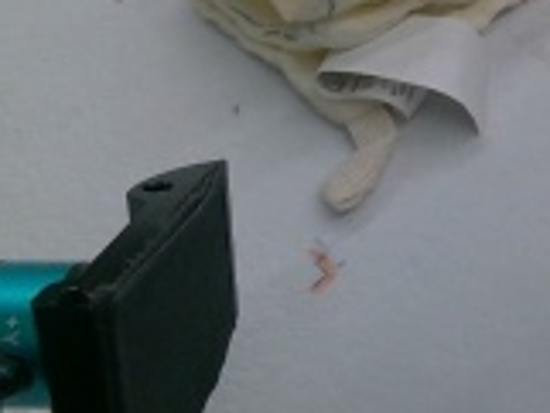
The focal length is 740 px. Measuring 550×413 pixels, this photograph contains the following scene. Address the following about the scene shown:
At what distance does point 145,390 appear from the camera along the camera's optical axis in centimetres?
7.8

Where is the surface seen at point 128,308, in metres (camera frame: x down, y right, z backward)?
(0.010, -0.014, -0.075)

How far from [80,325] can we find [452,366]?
9.7 cm

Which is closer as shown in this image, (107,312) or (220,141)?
(107,312)

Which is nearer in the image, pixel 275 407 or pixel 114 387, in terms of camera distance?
pixel 114 387

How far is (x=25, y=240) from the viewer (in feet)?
0.593

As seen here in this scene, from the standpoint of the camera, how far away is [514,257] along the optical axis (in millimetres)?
164

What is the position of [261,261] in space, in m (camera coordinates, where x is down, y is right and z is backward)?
(0.012, -0.002, -0.171)

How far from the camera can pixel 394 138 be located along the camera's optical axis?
0.185 metres

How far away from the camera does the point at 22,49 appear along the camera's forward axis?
0.221m

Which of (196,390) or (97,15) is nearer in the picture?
(196,390)

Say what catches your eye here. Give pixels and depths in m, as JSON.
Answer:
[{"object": "white tag", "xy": [415, 80], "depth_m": 0.178}]

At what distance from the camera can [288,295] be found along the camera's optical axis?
0.165m

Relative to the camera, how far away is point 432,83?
0.178 m

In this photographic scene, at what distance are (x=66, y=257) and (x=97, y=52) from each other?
6.8cm

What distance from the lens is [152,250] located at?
0.270 ft

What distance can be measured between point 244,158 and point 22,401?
113mm

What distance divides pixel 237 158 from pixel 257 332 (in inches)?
1.92
